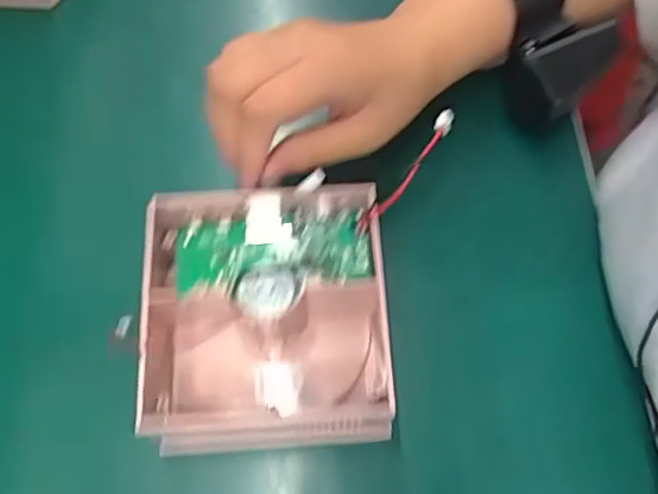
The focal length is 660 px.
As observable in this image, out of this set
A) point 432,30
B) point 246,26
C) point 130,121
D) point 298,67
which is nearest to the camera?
point 298,67

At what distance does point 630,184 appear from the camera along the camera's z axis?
11.82 inches

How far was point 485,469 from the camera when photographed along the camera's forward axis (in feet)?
0.98

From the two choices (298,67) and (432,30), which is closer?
(298,67)

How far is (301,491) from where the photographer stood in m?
0.29

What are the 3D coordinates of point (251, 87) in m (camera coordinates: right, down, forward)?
(-0.033, -0.068, 0.284)

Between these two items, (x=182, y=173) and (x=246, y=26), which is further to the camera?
(x=182, y=173)

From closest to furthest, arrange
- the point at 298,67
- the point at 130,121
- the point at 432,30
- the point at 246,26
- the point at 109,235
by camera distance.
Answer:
the point at 298,67
the point at 432,30
the point at 246,26
the point at 130,121
the point at 109,235

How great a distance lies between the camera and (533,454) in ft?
0.98

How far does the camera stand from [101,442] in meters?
0.90

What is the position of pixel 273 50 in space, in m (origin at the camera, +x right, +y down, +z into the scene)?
(-0.024, -0.087, 0.292)

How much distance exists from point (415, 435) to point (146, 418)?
4.83 inches

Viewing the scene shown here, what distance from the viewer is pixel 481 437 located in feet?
1.00

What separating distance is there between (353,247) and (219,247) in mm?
61

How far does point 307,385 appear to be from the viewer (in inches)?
11.54

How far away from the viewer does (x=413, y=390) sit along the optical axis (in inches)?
12.21

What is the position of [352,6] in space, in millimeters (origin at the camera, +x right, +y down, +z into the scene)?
(21, -222, 613)

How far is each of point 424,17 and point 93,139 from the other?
0.54 meters

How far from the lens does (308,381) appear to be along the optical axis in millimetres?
294

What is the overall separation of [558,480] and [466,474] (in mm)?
40

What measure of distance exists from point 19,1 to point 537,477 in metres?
0.40

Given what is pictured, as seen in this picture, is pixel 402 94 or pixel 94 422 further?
pixel 94 422

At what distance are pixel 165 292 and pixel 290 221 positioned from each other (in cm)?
6.6
